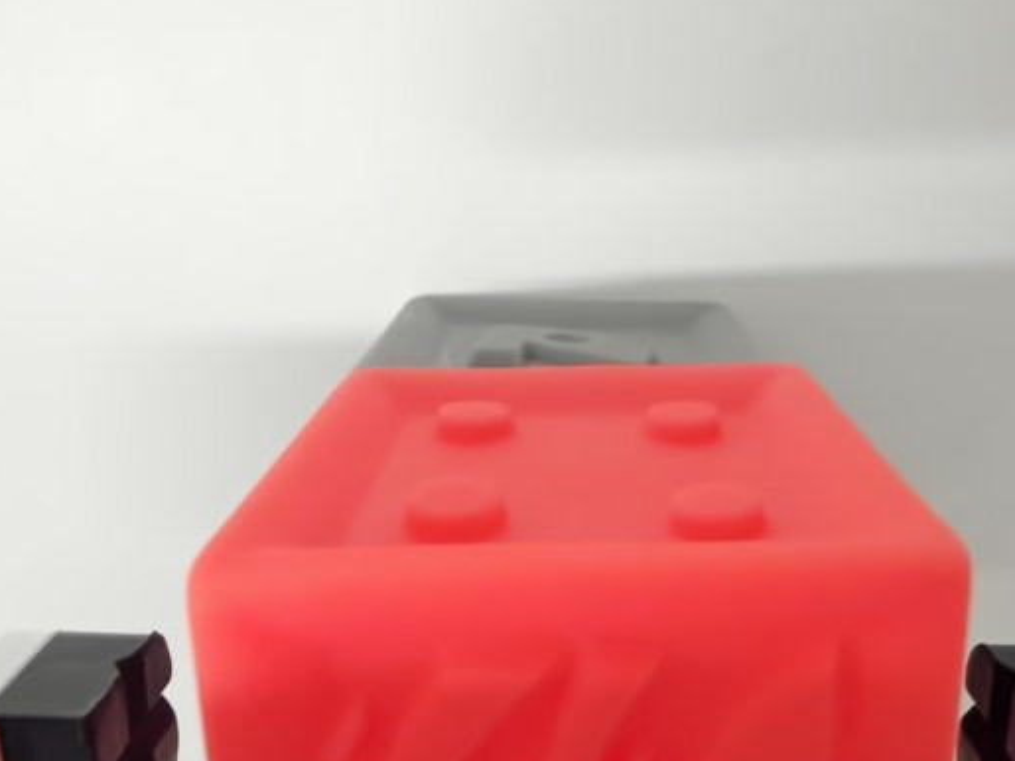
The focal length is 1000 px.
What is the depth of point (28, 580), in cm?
18.5
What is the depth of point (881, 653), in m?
0.07
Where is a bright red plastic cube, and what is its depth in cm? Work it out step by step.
Position in the image: (541, 618)
Edges: (194, 619), (964, 619)
Size in the image = 964 - 194 = 770 px
Physical size ~ 5.5 cm
Depth = focal length * physical size / size in the image = 1000 * 5.5 / 770 = 7.1 cm
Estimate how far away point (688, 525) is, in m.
0.08
